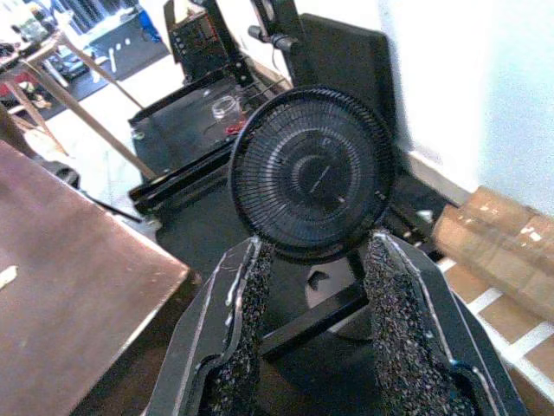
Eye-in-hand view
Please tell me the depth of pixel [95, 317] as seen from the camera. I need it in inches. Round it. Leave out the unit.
11
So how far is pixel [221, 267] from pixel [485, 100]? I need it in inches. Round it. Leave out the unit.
33
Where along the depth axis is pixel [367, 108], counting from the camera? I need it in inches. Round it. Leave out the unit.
26
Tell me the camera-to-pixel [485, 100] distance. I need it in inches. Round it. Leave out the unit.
30
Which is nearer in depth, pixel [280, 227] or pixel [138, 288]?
pixel [138, 288]
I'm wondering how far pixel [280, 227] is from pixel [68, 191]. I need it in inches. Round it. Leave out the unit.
14
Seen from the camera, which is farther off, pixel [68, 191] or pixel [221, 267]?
pixel [68, 191]
